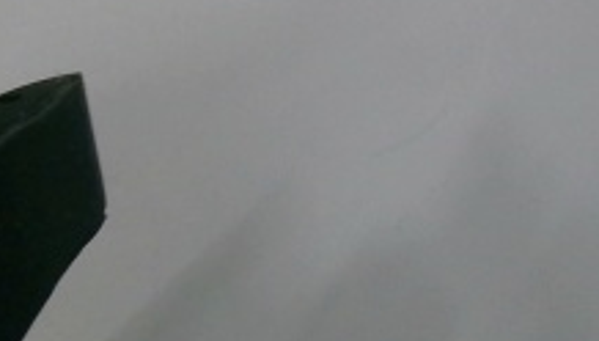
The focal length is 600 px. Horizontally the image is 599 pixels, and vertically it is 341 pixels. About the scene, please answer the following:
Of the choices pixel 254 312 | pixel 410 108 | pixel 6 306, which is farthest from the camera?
pixel 410 108

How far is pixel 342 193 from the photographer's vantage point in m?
0.141

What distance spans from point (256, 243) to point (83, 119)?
0.053 m

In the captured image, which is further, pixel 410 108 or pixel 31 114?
pixel 410 108

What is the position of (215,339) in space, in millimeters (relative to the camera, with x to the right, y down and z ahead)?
(-16, 33, 124)

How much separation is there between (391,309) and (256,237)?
0.033m

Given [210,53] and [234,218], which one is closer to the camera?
[234,218]

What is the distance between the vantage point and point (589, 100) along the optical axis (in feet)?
0.516

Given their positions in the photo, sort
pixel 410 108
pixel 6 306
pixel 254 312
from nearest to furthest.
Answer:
pixel 6 306 < pixel 254 312 < pixel 410 108

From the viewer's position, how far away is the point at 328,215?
0.138 m

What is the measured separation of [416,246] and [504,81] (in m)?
0.057

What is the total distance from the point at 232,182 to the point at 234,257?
0.018 m

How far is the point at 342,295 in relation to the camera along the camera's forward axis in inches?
5.08

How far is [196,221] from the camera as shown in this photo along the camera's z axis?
0.447 ft

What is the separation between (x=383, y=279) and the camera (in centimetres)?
13.1

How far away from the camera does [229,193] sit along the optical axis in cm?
14.0

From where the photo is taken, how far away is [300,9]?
16.9cm

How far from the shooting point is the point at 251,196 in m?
0.140

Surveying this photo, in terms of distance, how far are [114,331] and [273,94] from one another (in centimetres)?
6.6

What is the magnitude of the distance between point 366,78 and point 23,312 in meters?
0.103

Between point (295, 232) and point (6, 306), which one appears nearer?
point (6, 306)

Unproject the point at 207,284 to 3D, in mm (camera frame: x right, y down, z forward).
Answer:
(-19, 24, 130)

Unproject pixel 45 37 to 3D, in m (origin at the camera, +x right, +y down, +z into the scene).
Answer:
(-0.067, -0.035, 0.160)
